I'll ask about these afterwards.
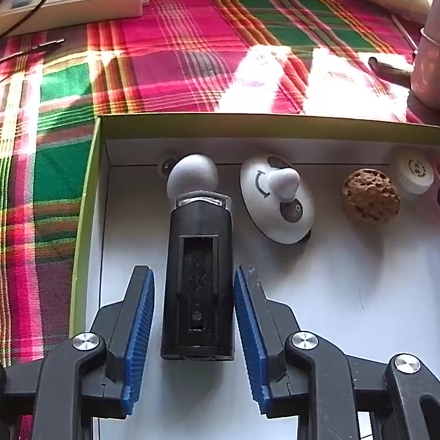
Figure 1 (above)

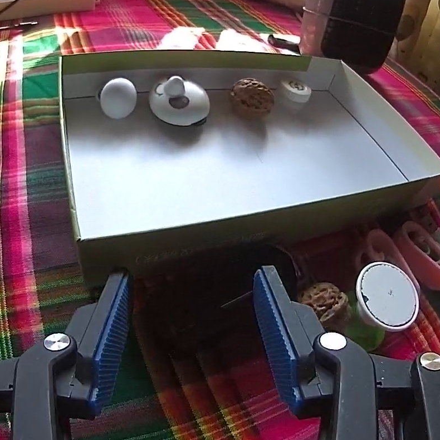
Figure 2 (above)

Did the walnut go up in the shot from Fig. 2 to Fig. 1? no
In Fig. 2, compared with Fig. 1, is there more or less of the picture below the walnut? more
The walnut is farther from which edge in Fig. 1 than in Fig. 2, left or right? left
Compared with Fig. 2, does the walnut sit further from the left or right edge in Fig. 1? left
